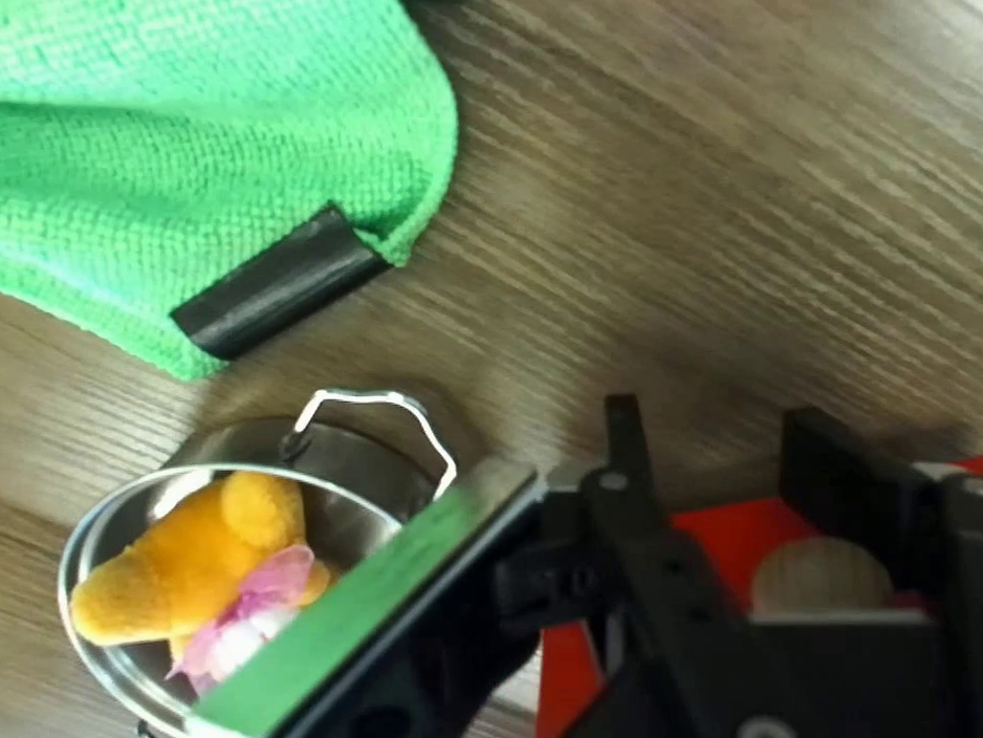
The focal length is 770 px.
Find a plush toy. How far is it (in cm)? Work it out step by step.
Position in the image: (168, 587)
Endpoints: (167, 514), (218, 626)
Size in pixels = √((218 - 167)² + (626 - 514)²) = 123 px
Physical size ≈ 3.0 cm
Distance = focal length · physical size / size in pixels = 770 · 3.0 / 123 = 18.8 cm
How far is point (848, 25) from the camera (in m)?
0.15
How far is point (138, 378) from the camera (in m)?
0.20
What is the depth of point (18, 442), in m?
0.21
